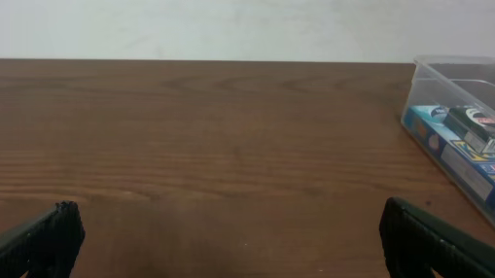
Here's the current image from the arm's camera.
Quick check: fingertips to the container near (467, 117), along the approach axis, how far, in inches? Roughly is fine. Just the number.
10
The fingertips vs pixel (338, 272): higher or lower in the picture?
higher
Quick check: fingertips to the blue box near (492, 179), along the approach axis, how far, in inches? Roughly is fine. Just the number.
7
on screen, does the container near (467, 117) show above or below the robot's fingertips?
above
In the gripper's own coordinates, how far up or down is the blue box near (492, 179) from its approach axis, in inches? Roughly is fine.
down by 5
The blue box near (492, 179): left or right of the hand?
right
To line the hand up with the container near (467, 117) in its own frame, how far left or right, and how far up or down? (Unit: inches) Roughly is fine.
right by 11, down by 4
